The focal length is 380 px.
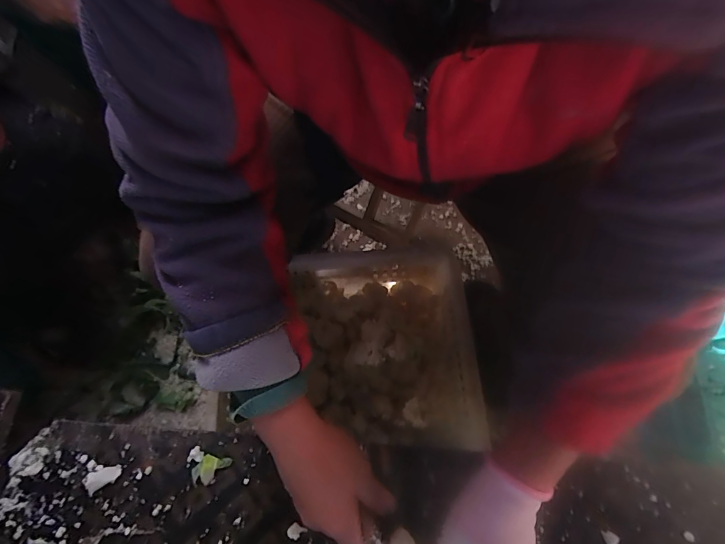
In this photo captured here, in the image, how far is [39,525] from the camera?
394 millimetres

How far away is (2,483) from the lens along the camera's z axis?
1.341 feet

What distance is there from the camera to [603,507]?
1.221ft

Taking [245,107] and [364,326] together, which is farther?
[364,326]

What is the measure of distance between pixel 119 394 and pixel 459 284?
709mm

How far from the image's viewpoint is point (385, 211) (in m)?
0.905

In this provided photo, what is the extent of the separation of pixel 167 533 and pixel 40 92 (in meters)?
0.628

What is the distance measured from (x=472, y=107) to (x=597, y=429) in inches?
9.37

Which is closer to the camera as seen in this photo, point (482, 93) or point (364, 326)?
point (482, 93)

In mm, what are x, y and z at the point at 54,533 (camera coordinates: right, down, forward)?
(-314, 266, 389)

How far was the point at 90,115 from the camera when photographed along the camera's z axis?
2.276 feet

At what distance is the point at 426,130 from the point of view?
0.736ft

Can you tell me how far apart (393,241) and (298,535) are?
2.032 feet

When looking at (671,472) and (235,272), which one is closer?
(235,272)

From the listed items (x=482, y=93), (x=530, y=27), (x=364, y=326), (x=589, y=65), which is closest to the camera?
(x=530, y=27)

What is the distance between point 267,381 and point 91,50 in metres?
0.238

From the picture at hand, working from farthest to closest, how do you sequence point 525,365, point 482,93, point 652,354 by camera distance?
point 525,365 > point 652,354 > point 482,93

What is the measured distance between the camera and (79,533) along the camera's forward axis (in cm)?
38.7

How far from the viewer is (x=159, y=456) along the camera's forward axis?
41.1 centimetres

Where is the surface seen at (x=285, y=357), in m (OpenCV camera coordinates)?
(-0.060, 0.066, 0.297)

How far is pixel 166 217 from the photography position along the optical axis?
0.285m

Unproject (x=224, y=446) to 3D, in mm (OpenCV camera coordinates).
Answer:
(-149, 188, 412)

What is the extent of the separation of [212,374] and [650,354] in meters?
0.315
